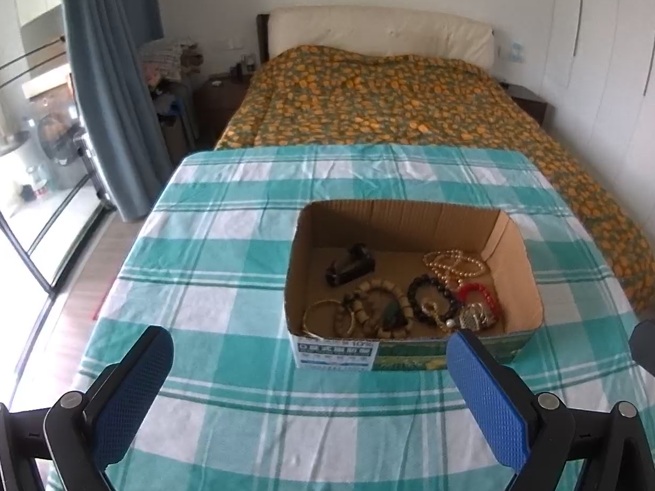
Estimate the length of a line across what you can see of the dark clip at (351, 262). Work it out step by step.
Real span ≈ 7.0 cm
Opposite edges: (324, 275), (372, 254)
Apparent span = √((372 − 324)² + (275 − 254)²) = 52 px
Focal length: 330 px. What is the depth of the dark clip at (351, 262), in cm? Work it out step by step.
Distance from the camera = focal length × real span ÷ apparent span = 330 × 7.0 ÷ 52 = 44.4 cm
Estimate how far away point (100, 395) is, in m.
0.067
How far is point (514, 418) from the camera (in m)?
0.061
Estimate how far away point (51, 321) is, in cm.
128.2
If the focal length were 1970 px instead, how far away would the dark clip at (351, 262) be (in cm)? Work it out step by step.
Distance from the camera = focal length × real span ÷ apparent span = 1970 × 7.0 ÷ 52 = 265.2 cm
